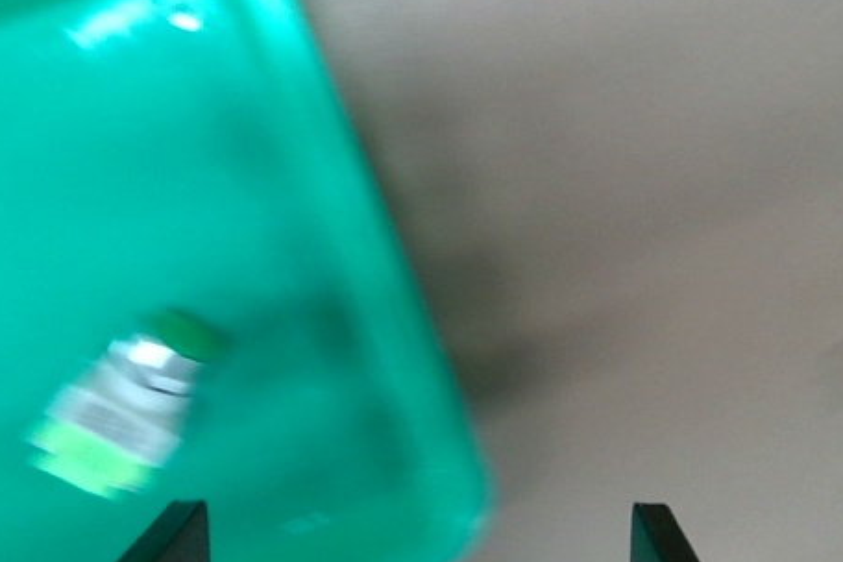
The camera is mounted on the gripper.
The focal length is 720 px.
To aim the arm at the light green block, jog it 10.9 centimetres to the left and 0.0 centimetres up.
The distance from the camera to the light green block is 24.5 centimetres.
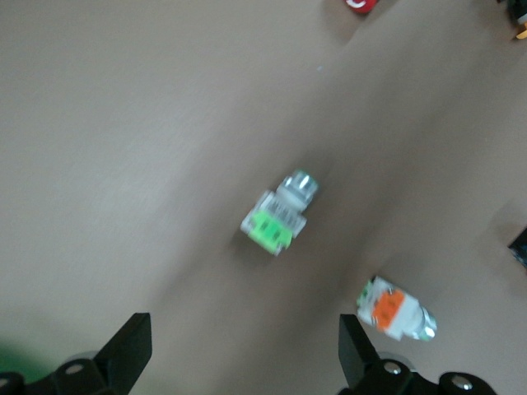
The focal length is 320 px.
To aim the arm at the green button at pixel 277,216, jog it 1.9 centimetres to the right and 4.3 centimetres up.
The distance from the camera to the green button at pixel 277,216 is 24.9 centimetres.
